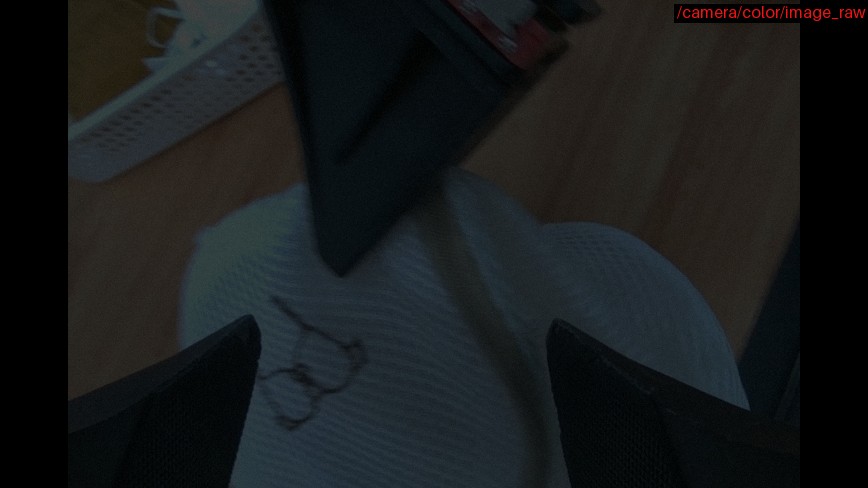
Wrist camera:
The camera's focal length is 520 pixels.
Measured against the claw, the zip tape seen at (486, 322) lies right.
